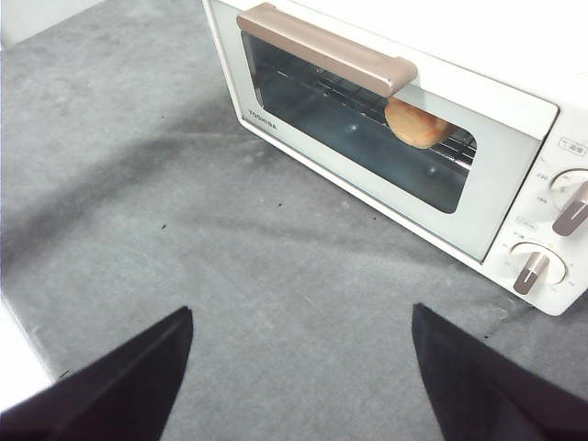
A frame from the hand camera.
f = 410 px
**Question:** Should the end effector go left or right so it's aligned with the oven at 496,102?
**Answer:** Right.

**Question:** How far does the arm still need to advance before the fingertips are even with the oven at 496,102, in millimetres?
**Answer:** 133 mm.

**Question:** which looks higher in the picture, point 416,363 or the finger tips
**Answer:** The finger tips.

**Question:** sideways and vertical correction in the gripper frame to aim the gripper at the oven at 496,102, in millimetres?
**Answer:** Right 107 mm, up 49 mm.

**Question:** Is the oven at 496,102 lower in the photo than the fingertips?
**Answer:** No.

